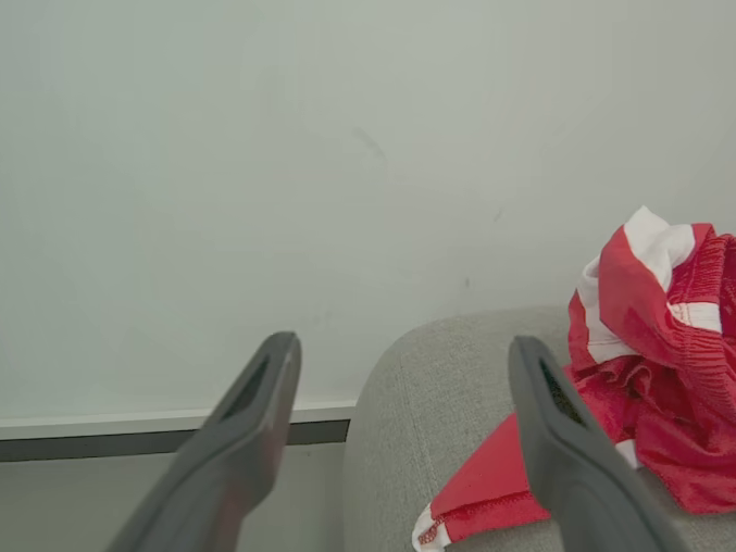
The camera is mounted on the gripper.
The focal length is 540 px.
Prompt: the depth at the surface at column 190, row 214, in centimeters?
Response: 61.6 centimeters.

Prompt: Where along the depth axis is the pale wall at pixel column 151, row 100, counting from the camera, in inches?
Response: 22.2 inches.

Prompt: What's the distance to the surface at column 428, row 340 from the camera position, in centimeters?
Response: 41.6 centimeters.

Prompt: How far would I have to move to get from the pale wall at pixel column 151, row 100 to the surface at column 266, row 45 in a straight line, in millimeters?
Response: 130 millimeters.

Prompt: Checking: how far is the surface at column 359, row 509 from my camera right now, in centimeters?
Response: 34.9 centimeters.

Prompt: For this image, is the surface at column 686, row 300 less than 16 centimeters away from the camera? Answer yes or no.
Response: No.

